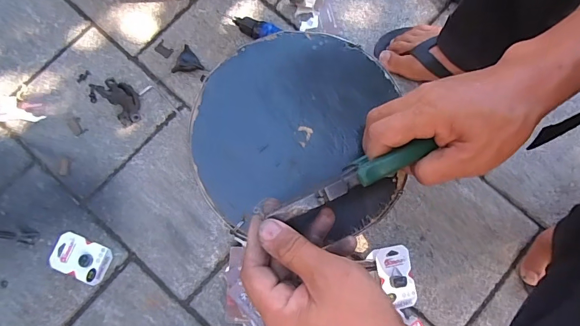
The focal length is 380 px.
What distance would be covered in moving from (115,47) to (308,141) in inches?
20.49

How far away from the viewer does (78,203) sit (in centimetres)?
67.0

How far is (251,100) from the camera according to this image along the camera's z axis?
404 millimetres

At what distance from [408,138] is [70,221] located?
603 mm

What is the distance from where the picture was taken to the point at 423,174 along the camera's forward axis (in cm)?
32.8

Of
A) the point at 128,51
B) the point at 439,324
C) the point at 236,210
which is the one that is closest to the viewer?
the point at 236,210

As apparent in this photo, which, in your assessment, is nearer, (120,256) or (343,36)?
(120,256)

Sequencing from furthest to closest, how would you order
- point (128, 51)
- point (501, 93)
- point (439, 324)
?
point (128, 51), point (439, 324), point (501, 93)

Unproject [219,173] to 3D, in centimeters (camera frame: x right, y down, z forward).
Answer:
(-7.3, 1.1, 39.7)

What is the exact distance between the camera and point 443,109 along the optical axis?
0.300 m

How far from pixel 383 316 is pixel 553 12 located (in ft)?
1.490

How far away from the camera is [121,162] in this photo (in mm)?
685

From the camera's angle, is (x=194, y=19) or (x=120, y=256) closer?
(x=120, y=256)

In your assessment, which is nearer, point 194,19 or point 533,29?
point 533,29

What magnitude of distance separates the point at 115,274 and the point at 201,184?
362 millimetres

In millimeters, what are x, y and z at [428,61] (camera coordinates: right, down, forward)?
(240, -175, 661)

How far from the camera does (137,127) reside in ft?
2.287

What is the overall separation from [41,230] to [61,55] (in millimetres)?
325

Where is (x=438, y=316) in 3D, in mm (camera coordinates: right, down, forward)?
(244, 252, 627)

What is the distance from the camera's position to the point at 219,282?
2.116 ft

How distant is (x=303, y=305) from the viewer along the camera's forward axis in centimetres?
27.4

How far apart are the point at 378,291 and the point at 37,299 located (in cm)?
61.7

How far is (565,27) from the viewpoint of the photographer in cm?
30.7
